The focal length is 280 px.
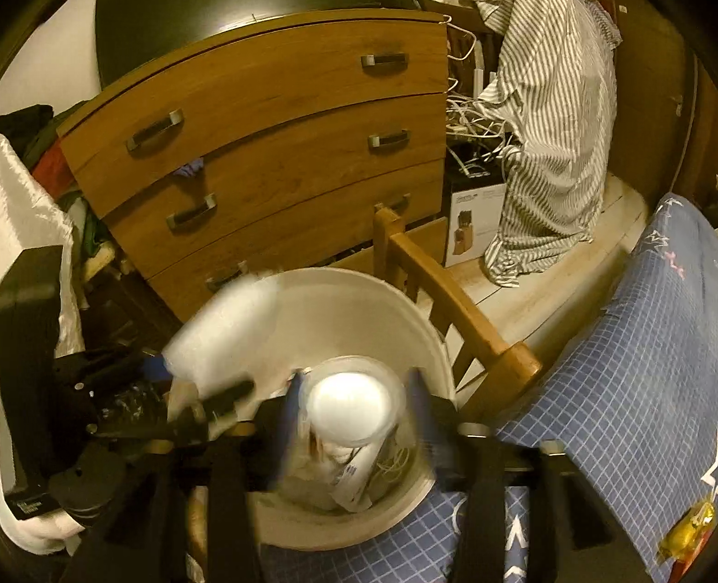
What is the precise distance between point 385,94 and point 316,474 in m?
0.64

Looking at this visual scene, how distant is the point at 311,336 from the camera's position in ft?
1.04

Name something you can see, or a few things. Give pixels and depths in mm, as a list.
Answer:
- white carton (477, 220): 819 mm
- dresser (275, 142): 438 mm

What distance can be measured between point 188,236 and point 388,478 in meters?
0.53

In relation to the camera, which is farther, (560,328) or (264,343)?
(560,328)

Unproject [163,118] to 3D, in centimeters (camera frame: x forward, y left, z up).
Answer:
(29.8, 30.1, 27.4)

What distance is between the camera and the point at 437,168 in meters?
0.66

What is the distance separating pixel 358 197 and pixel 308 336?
1.311 feet

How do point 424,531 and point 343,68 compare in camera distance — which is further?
point 343,68

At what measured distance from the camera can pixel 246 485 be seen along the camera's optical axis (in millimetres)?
52

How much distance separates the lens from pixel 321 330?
31.2cm

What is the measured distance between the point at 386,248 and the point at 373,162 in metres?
0.34

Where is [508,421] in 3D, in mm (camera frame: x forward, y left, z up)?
(197, -127, -109)

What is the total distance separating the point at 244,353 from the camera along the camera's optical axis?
0.28 metres

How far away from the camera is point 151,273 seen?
1.534 feet

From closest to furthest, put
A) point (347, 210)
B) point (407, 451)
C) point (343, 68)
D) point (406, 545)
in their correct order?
1. point (406, 545)
2. point (407, 451)
3. point (343, 68)
4. point (347, 210)

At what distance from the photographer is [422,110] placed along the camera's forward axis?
0.52 metres

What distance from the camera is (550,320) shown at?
0.78 meters
